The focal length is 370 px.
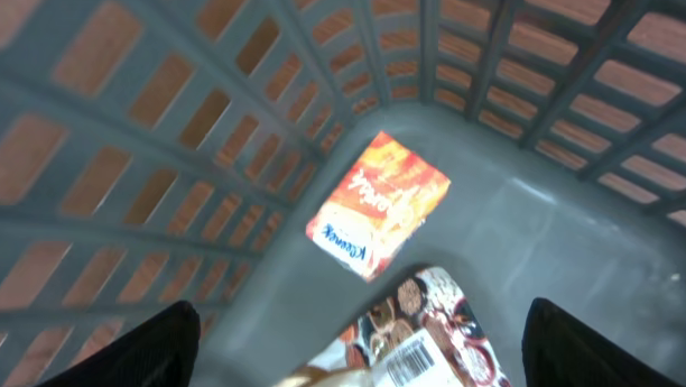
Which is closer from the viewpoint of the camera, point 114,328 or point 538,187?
point 114,328

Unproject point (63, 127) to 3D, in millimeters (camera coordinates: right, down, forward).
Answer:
(-76, -18, 99)

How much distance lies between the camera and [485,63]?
163 millimetres

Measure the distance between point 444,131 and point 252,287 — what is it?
0.517 ft

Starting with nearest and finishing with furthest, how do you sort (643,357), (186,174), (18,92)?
1. (18,92)
2. (186,174)
3. (643,357)

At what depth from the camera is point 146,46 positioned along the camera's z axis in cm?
10.5

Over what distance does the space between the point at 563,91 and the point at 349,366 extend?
0.177 m

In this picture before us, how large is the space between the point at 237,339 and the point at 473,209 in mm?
171

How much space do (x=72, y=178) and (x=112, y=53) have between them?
0.040 meters

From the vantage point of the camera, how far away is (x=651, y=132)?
5.48 inches

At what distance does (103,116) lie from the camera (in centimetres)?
10.7

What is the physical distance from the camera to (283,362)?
22.9 centimetres

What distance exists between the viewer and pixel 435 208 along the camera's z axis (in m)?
0.227

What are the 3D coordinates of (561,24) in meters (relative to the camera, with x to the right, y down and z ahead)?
(0.074, -0.058, 0.121)

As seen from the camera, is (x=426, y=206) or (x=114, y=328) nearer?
(x=114, y=328)

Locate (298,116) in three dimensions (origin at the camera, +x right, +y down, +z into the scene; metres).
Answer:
(-0.022, -0.039, 0.183)

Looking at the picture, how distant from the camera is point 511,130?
0.199 meters

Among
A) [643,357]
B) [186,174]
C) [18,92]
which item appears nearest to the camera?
[18,92]

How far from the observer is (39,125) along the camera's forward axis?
0.311ft

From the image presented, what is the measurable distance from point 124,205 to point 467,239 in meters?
0.179

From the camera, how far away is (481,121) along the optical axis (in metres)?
0.211

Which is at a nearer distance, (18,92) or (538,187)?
(18,92)

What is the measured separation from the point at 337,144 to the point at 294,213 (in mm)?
52
